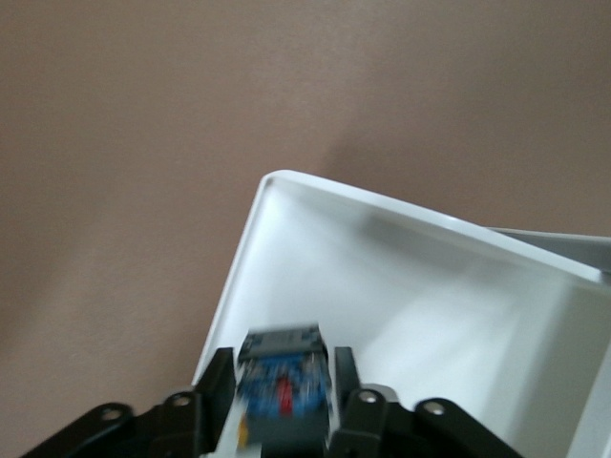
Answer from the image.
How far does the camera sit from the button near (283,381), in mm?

The button near (283,381) sits about 136 mm away.

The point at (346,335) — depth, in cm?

21.9 cm from the camera.

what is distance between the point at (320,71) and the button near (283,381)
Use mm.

The distance is about 211 mm.

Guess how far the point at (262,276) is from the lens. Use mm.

The camera is 226 mm from the point at (262,276).

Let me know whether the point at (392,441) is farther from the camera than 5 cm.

Yes.

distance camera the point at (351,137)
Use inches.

Approximately 10.4 in.

